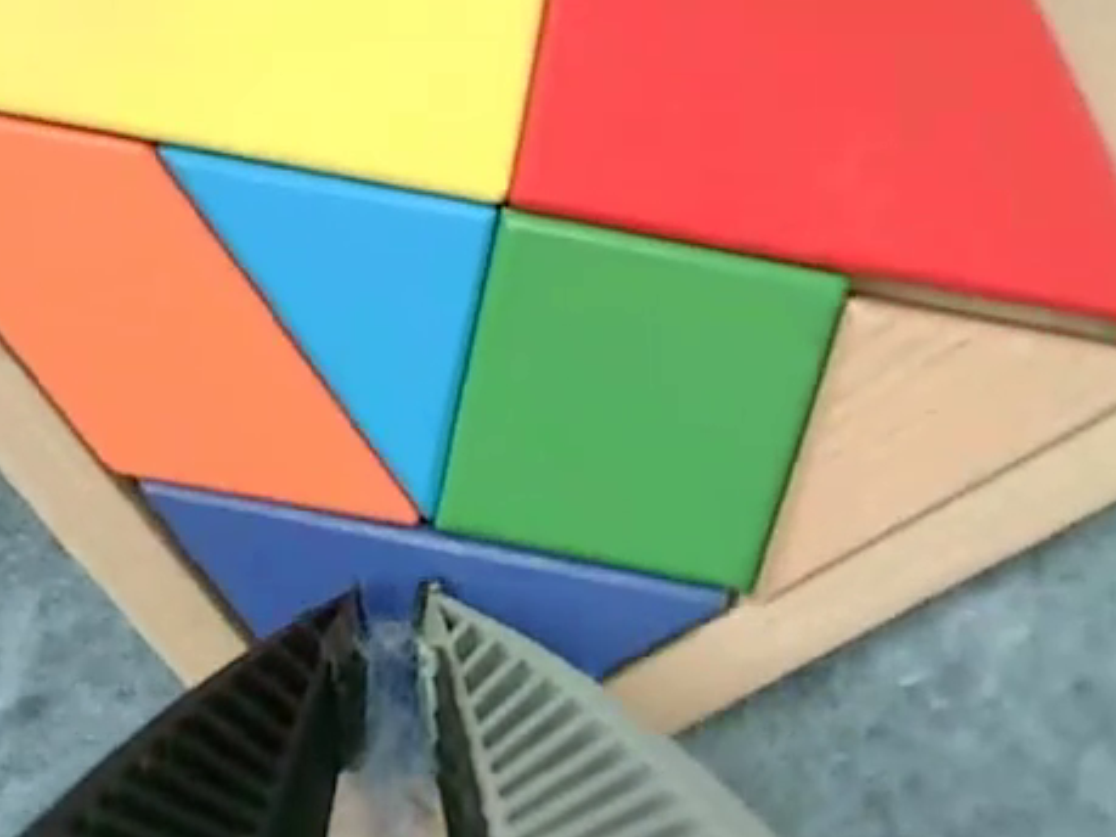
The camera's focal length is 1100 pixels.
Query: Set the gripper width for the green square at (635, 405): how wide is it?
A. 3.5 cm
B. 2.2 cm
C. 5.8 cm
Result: A
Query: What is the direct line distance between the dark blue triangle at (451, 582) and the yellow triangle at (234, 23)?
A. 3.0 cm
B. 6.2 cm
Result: B
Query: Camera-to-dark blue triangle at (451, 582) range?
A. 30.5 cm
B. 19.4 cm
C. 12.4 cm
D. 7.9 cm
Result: C
